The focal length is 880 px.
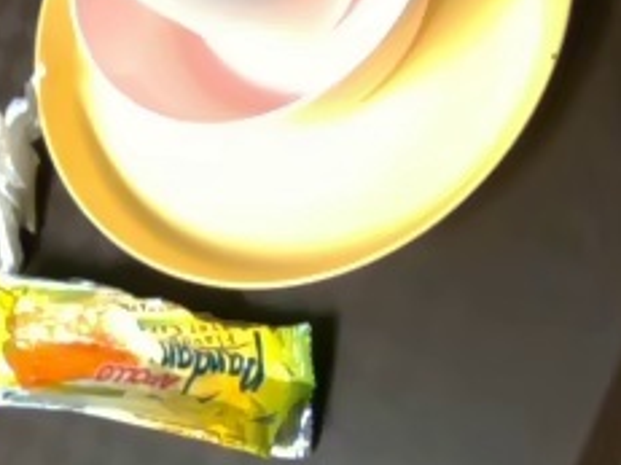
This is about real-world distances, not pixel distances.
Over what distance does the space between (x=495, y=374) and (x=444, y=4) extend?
0.382ft

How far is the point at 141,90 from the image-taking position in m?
0.275

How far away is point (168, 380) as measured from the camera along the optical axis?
0.957 feet

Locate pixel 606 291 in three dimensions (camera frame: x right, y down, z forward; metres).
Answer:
(0.081, 0.017, 0.258)

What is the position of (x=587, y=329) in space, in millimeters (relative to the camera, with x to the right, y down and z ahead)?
(76, 28, 258)

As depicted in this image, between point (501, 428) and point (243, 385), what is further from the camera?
point (243, 385)

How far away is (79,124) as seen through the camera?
1.043 feet

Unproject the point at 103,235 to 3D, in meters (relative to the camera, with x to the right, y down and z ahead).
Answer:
(-0.077, 0.001, 0.318)

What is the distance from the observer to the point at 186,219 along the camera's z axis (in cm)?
30.6

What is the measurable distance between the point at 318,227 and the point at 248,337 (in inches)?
1.67

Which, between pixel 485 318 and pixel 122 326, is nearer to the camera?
pixel 485 318

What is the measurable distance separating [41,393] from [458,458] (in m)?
0.147

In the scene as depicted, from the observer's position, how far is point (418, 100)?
28.5 cm

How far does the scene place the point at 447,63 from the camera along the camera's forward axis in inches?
11.16

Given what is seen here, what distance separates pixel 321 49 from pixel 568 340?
0.111 meters

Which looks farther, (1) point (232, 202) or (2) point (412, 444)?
(1) point (232, 202)

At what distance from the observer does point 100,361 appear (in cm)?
30.0

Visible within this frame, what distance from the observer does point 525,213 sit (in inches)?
10.63

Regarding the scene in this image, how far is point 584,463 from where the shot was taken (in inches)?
9.90

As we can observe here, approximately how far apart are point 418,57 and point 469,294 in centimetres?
7.7
